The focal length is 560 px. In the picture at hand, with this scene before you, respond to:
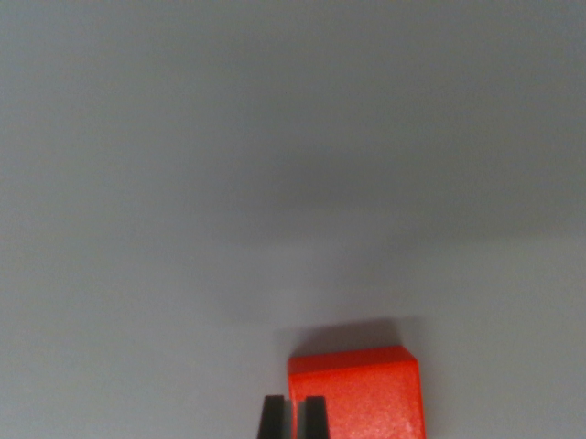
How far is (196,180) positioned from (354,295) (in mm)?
73

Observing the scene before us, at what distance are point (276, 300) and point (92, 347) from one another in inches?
2.69

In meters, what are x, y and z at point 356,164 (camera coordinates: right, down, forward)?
(0.022, -0.023, 0.207)

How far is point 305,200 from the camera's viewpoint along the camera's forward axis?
207 mm

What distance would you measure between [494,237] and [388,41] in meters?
0.08

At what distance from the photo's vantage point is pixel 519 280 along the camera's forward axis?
213 mm

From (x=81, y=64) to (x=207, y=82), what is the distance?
0.146 ft

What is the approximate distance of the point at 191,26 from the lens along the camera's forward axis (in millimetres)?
201

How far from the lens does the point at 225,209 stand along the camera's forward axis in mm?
205

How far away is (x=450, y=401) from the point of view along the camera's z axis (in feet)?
0.70

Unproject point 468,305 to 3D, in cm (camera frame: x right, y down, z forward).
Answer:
(6.5, 3.0, 21.2)

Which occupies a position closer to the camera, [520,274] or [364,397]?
[364,397]

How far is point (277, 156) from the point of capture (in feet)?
0.67

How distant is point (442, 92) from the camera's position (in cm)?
20.8

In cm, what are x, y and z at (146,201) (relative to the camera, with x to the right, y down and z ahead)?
(-5.5, -0.9, 20.3)

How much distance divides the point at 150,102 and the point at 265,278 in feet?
0.25

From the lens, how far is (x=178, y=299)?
0.20m

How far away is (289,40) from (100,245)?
0.10m

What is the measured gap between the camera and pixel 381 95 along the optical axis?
20.7 cm
